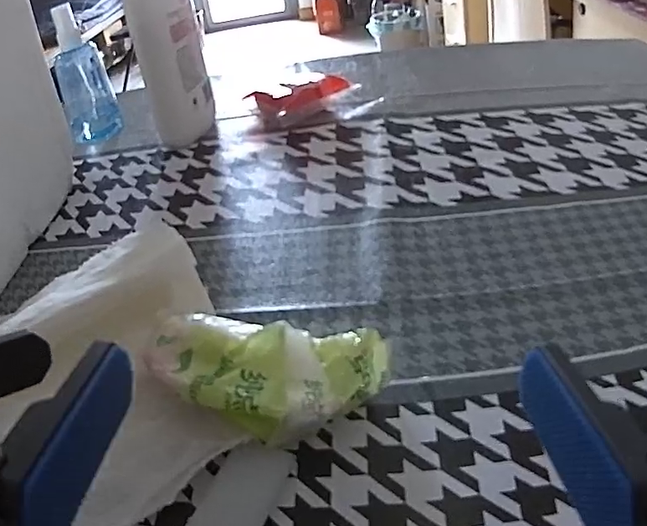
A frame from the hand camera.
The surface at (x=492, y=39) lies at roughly 1322 mm from the camera.
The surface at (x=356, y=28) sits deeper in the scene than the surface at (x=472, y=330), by 2947 mm.
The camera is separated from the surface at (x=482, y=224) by 257 mm.
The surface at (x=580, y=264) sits 223 mm from the camera.
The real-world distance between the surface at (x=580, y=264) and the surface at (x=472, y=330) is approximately 68 mm.
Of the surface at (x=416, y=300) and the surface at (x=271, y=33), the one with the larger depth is the surface at (x=271, y=33).
